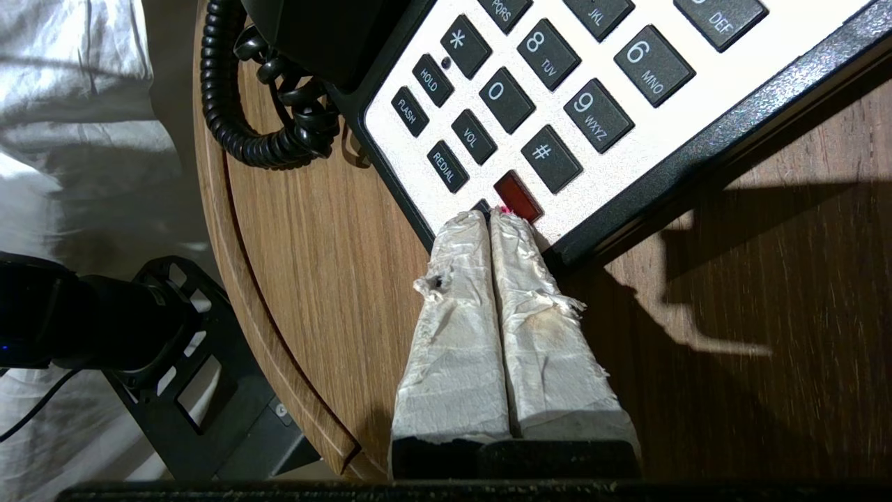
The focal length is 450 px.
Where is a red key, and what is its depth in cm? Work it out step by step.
Position in the image: (517, 195)
Edges: (502, 177), (534, 222)
Size in the image = sqrt((534 - 502)**2 + (222 - 177)**2) = 55 px
Real size ~ 1.5 cm
Distance = focal length * real size / size in the image = 450 * 1.5 / 55 = 12.3 cm
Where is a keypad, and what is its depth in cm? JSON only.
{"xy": [536, 84], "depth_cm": 11.3}
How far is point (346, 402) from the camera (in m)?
0.21
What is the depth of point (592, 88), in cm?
10.5
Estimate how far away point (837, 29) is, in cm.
7.9
